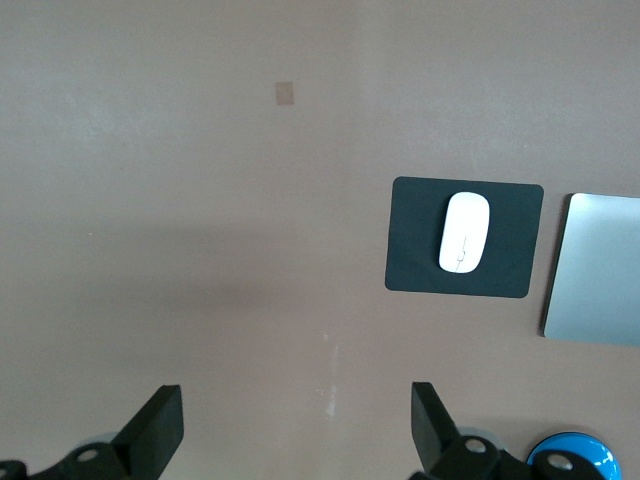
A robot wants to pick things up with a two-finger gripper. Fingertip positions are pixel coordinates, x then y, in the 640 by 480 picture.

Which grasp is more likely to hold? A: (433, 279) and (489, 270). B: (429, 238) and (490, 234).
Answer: B

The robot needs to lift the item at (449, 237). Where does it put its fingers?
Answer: [[433, 228], [487, 235]]

